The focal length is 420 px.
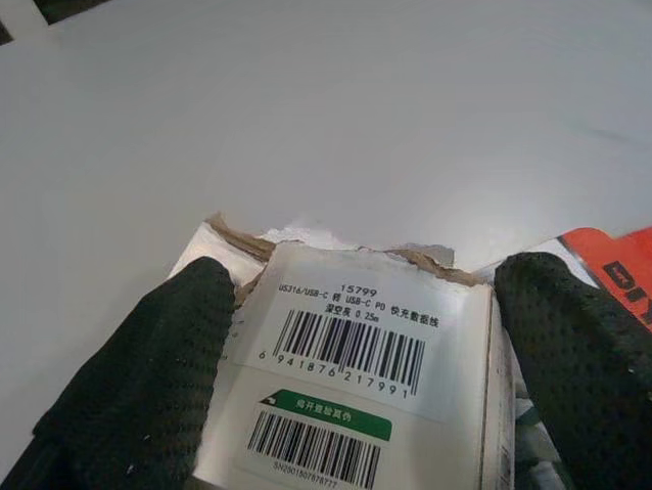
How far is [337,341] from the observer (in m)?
0.090

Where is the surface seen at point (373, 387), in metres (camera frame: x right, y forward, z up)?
(0.010, 0.086, -0.029)

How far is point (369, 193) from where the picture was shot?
0.593ft

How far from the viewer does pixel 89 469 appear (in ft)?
0.172

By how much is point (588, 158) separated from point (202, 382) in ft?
0.590

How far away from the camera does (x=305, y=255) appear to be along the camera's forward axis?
4.39 inches

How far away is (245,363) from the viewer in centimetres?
8.9

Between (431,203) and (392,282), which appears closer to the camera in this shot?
(392,282)

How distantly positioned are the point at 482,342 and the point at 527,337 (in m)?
0.011

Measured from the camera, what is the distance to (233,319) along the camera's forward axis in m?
0.100

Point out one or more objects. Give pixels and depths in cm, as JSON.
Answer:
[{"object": "torn white carton", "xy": [351, 357], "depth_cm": 8.8}]

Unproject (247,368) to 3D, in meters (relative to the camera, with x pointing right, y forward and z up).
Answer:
(-0.017, 0.088, -0.026)

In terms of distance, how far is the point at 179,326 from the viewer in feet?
0.237

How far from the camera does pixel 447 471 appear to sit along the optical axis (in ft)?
0.255

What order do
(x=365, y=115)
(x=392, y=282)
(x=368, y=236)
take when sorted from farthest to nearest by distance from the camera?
(x=365, y=115) → (x=368, y=236) → (x=392, y=282)

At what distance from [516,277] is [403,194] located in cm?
9.2

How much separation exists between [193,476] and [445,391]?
0.171ft

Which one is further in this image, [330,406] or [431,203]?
[431,203]
